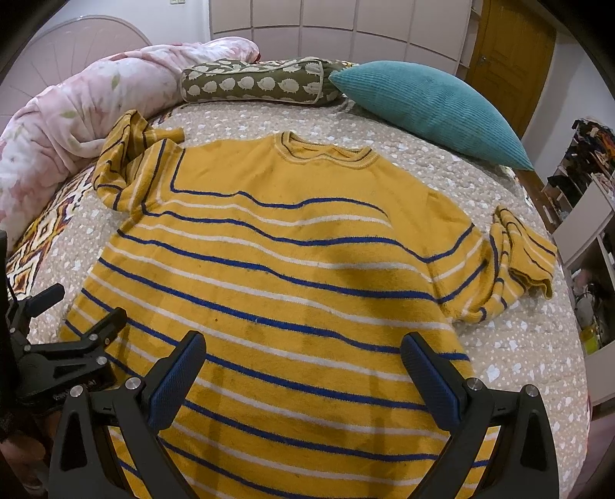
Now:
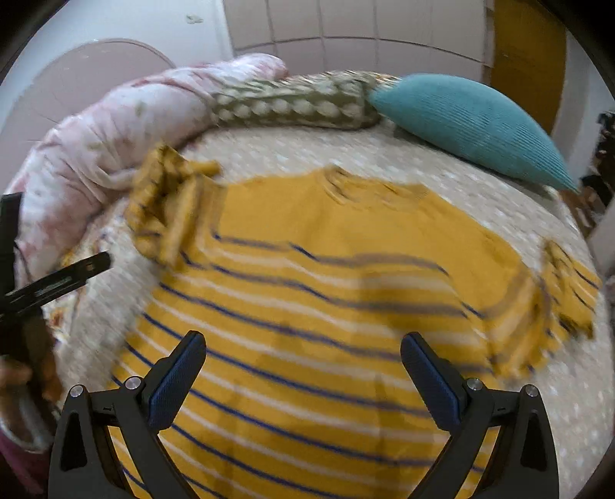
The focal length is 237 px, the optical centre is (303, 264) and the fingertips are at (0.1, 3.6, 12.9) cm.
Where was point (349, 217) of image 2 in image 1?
[298, 173]
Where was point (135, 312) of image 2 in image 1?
[92, 260]
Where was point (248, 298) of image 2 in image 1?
[196, 237]
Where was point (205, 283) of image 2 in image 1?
[159, 227]
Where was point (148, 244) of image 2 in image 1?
[110, 195]
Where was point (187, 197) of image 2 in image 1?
[150, 156]
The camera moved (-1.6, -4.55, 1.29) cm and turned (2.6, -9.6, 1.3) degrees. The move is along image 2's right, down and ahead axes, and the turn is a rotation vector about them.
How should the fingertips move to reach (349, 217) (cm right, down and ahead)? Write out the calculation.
Same point in image 1: (298, 173)
Lens distortion: too large to triangulate
Depth by eye ≈ 25.6 cm
Right of the camera ≈ 5.2 cm
Down from the camera ≈ -5.2 cm
From the fingertips = (right, down, depth) - fingertips = (5.2, -5.2, 25.6) - (0.1, 3.6, 12.9) = (5.1, -8.8, 12.7) cm
Between the fingers? no
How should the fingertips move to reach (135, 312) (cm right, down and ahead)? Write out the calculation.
Same point in image 1: (92, 260)
Lens distortion: too large to triangulate
Depth by eye ≈ 22.5 cm
Right of the camera ≈ -20.0 cm
Down from the camera ≈ 5.7 cm
From the fingertips = (right, down, depth) - fingertips = (-20.0, 5.7, 22.5) - (0.1, 3.6, 12.9) = (-20.1, 2.1, 9.6) cm
Between the fingers? no
